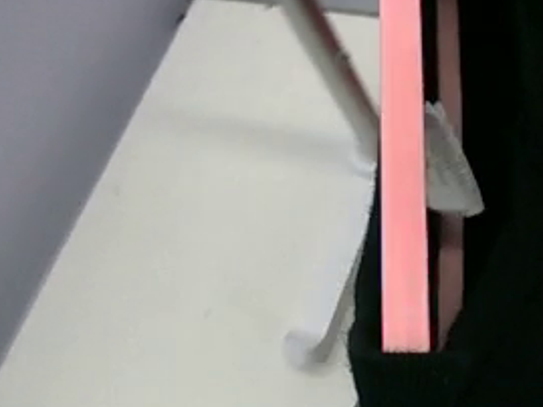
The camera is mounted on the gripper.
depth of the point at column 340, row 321 Approx. 609 millimeters.
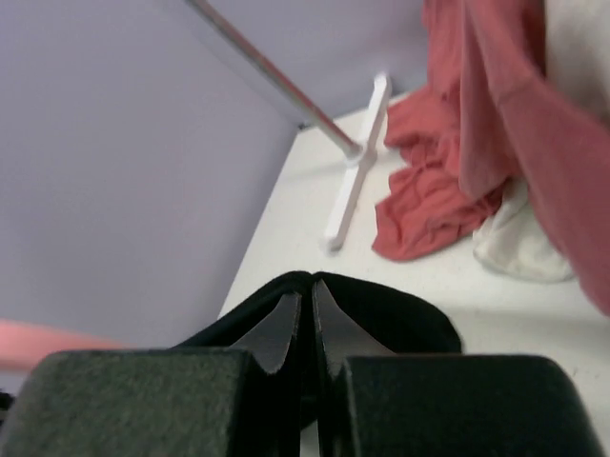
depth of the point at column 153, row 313 Approx. 752 millimeters.
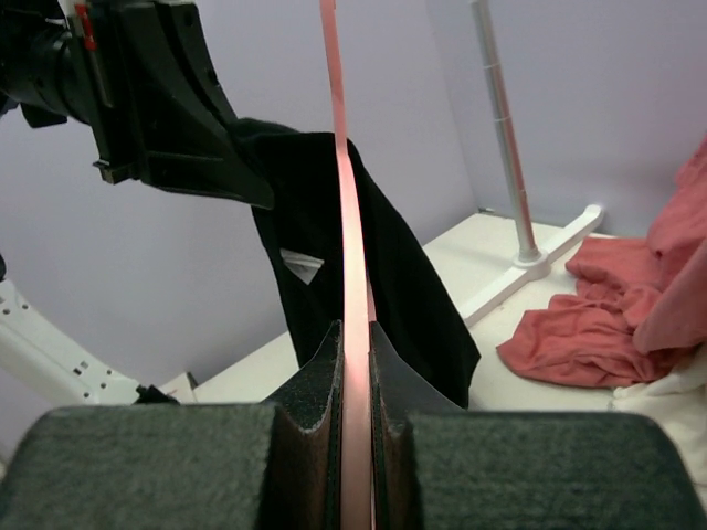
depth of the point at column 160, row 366 Approx. 783 millimeters.
